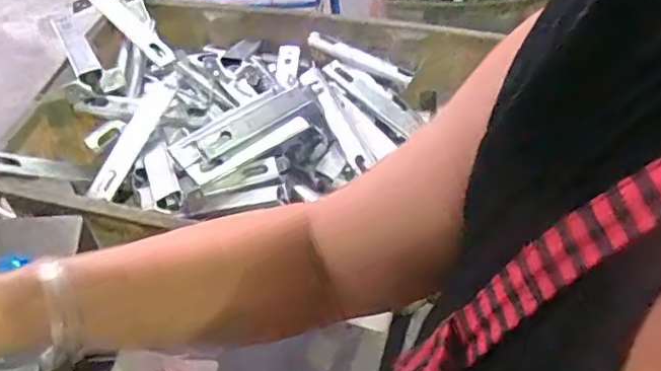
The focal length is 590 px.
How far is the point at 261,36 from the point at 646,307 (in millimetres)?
741

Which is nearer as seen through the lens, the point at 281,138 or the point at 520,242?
the point at 520,242

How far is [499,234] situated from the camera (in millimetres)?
226

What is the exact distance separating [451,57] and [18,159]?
563mm

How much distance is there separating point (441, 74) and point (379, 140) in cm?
17.5

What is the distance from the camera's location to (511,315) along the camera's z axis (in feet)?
0.703

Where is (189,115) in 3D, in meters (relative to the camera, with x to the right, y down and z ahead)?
(-0.169, -0.084, 0.706)

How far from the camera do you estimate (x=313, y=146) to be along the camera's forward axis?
2.363 ft

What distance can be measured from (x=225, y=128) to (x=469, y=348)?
0.484 metres

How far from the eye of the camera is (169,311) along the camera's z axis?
0.333 meters

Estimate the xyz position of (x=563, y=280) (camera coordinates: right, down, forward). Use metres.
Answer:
(0.079, 0.032, 0.197)

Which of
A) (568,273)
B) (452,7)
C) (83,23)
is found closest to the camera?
(568,273)

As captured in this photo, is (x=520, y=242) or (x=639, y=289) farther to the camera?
(x=520, y=242)

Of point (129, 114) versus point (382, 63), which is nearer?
point (129, 114)

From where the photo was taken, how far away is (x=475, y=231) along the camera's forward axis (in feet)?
0.793

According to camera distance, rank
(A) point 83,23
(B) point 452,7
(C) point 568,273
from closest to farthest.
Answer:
(C) point 568,273, (A) point 83,23, (B) point 452,7

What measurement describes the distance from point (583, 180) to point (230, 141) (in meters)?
0.508

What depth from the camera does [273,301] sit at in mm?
352

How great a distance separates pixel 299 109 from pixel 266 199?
0.127 m

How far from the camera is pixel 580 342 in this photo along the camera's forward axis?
190mm

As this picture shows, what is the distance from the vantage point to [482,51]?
82.3 cm

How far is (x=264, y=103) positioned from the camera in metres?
0.708

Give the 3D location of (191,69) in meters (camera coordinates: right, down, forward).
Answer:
(-0.174, -0.145, 0.737)
